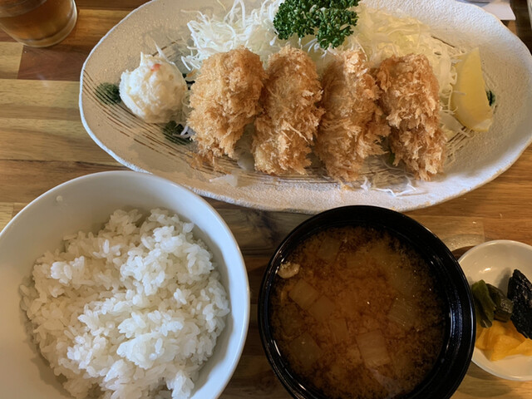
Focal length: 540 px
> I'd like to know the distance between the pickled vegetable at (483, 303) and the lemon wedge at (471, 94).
Approximately 0.131 metres.
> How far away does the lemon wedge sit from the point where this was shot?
Its depth is about 0.337 metres.
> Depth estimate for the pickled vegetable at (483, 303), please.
Approximately 0.294 metres.
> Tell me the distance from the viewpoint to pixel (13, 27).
0.344 metres or so.
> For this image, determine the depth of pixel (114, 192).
Roughly 0.280 metres from the viewpoint.
